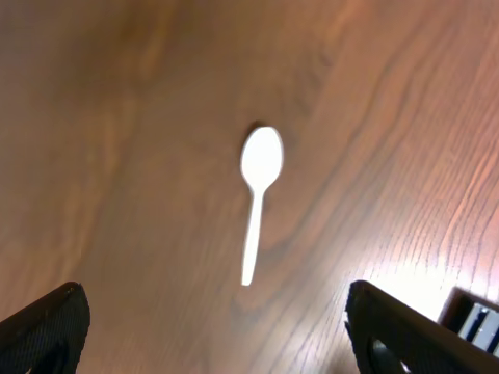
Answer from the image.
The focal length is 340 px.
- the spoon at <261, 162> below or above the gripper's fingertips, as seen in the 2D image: Above.
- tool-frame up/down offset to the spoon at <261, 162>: 2.1 inches down.
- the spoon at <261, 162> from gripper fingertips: 10.7 inches.
